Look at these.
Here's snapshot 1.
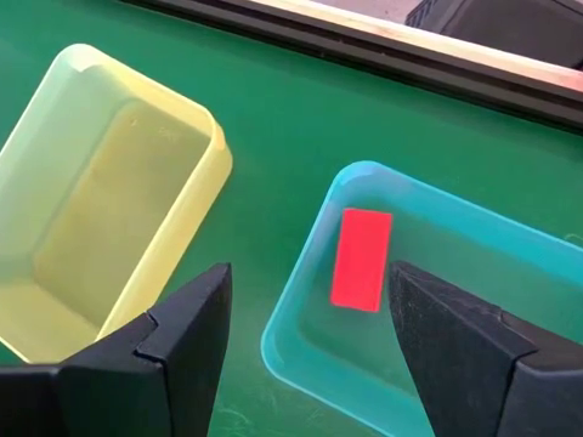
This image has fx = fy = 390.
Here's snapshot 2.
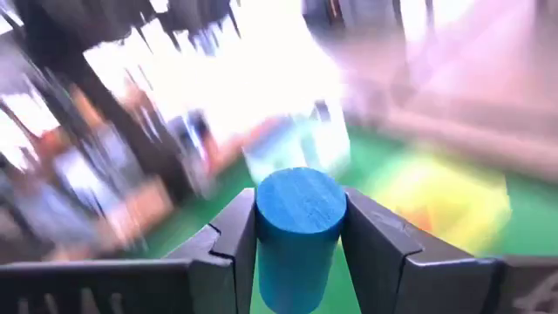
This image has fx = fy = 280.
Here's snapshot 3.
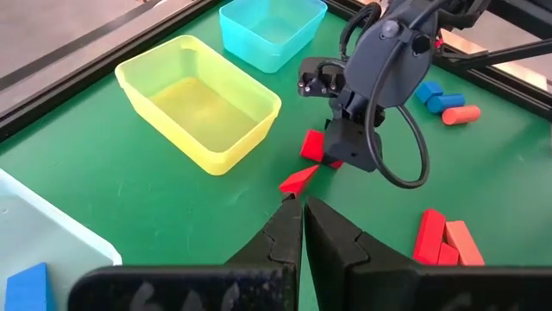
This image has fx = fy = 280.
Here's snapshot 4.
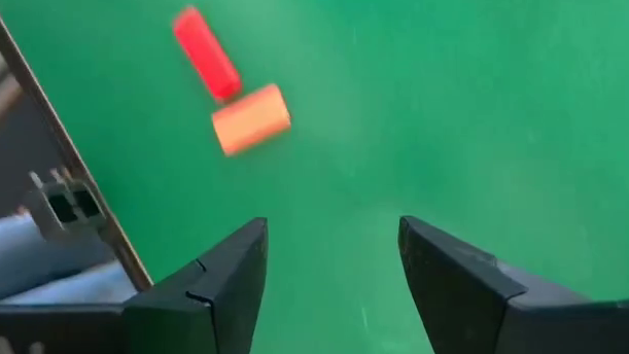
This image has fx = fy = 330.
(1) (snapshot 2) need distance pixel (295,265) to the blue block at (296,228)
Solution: Approximately 0.017 meters.
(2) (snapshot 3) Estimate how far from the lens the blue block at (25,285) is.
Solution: Depth: 0.255 meters.
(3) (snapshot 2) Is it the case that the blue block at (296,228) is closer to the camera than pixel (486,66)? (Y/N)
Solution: Y
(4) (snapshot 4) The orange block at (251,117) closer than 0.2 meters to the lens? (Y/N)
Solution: N
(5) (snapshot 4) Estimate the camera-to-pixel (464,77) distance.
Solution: Roughly 0.261 meters.
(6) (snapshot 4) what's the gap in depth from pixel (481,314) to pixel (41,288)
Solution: 0.291 meters more distance.
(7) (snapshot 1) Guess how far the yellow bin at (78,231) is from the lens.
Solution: Roughly 0.324 meters from the viewpoint.
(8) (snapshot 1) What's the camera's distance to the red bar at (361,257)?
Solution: That's 0.256 meters.
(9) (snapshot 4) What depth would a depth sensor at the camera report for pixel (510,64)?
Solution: I'd say 0.252 meters.
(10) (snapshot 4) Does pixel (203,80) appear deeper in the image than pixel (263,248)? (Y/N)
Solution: Y
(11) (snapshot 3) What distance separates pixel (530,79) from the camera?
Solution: 0.621 meters, roughly.
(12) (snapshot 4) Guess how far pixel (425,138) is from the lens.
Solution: Around 0.273 meters.
